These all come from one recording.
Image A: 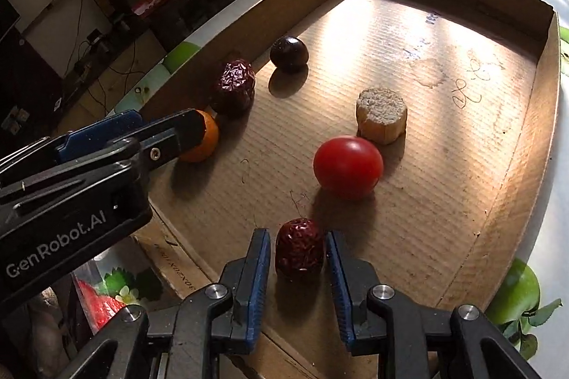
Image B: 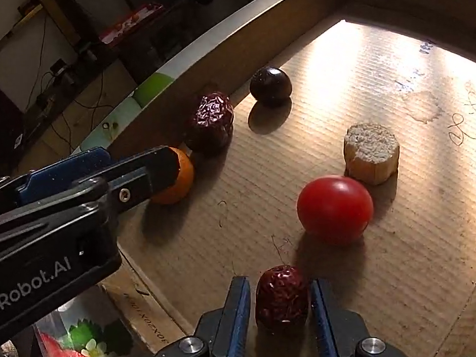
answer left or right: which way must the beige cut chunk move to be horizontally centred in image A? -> Left.
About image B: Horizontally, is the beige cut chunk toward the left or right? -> Right.
